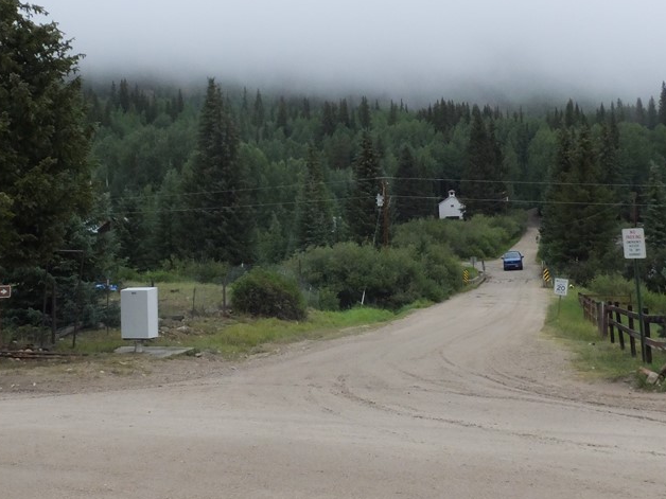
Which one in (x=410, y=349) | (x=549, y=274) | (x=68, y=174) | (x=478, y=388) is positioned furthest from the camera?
(x=549, y=274)

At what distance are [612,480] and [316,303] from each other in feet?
109

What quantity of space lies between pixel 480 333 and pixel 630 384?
13288mm

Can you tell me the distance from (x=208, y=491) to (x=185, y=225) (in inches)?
2388

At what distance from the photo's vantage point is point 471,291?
206ft

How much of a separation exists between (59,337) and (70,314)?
121 centimetres

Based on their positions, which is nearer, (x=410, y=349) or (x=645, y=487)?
(x=645, y=487)

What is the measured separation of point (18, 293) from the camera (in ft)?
74.9

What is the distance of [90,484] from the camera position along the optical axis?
756 centimetres

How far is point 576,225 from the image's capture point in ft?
247

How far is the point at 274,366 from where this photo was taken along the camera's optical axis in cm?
1844

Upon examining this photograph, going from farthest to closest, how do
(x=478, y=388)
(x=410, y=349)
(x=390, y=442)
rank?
(x=410, y=349), (x=478, y=388), (x=390, y=442)

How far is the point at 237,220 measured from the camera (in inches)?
2608

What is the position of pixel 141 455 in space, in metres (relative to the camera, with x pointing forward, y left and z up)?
(8.76, 2.03, -2.18)

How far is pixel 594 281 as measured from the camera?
2079 inches

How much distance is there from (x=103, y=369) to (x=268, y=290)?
47.2 feet

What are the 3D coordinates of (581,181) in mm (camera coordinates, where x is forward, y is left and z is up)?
(75761, -22372, 6203)

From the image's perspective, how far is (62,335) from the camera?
76.2 feet

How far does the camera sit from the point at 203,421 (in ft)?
36.0

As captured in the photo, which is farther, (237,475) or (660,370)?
(660,370)

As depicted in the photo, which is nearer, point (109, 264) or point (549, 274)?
point (109, 264)

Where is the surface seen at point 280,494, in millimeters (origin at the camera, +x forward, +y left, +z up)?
(7321, 467, -2130)

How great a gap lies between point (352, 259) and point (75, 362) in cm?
3194
